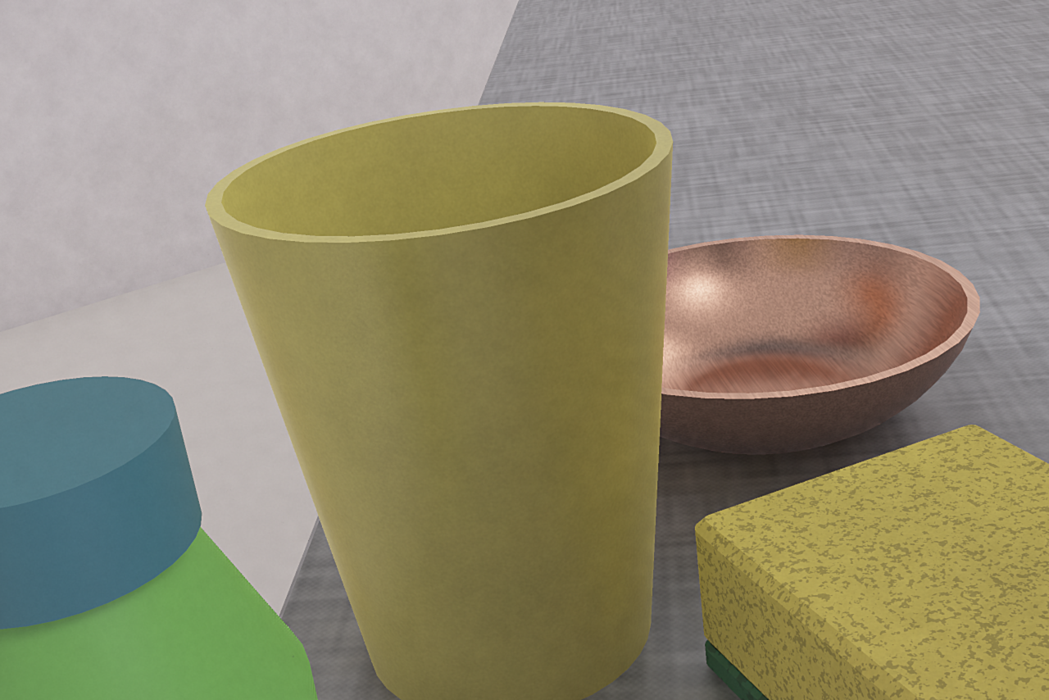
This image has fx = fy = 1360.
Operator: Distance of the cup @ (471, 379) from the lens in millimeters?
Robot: 230
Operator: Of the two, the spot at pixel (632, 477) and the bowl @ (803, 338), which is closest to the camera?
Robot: spot at pixel (632, 477)
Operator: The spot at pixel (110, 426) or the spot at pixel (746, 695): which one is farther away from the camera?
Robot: spot at pixel (746, 695)
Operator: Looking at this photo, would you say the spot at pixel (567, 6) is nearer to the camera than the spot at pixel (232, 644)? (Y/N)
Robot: N
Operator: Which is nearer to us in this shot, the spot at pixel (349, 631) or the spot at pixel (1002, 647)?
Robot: spot at pixel (1002, 647)
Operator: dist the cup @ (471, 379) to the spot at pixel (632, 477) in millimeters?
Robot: 45
